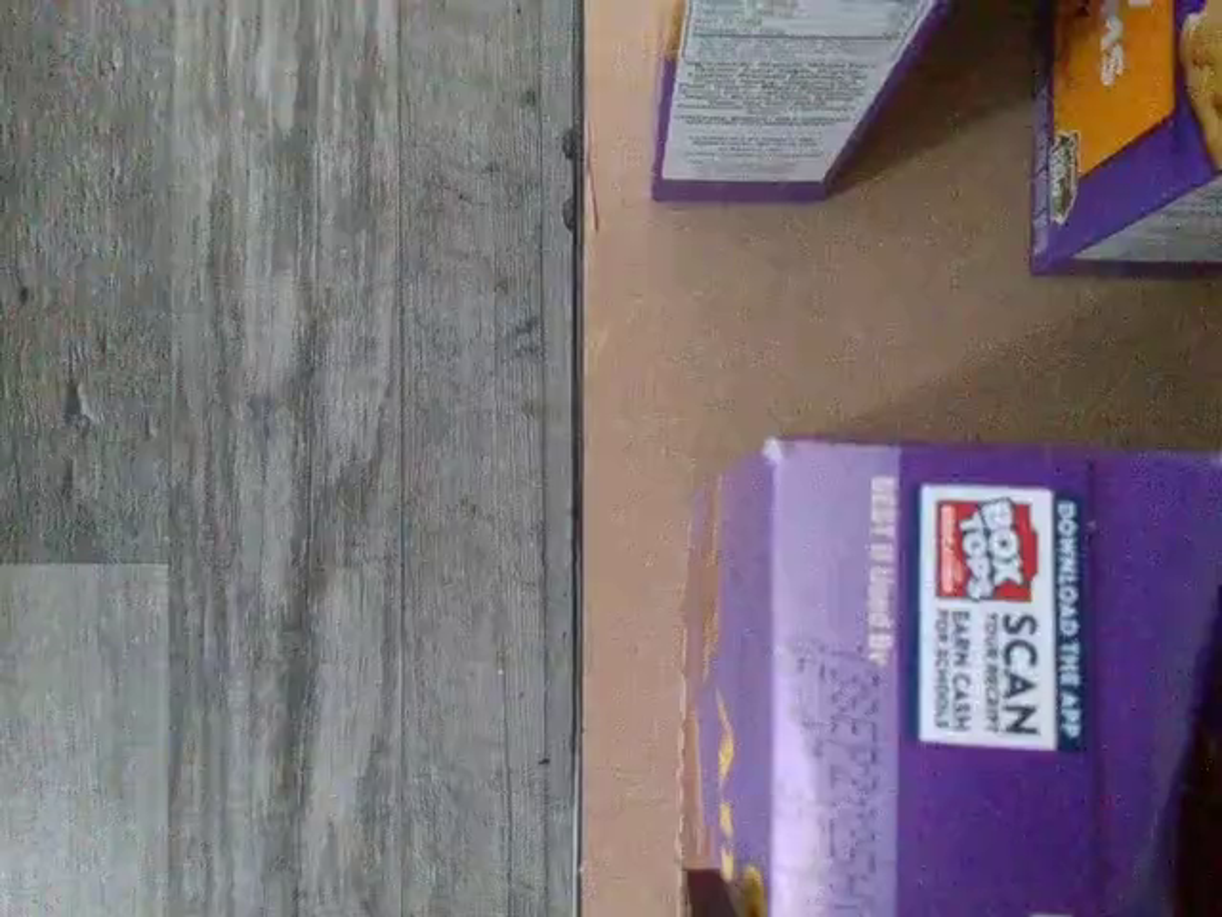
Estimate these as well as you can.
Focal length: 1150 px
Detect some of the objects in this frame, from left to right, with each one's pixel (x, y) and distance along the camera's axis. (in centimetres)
purple cereal box: [760, 102]; 23.9 cm
purple cereal box: [1129, 132]; 25.4 cm

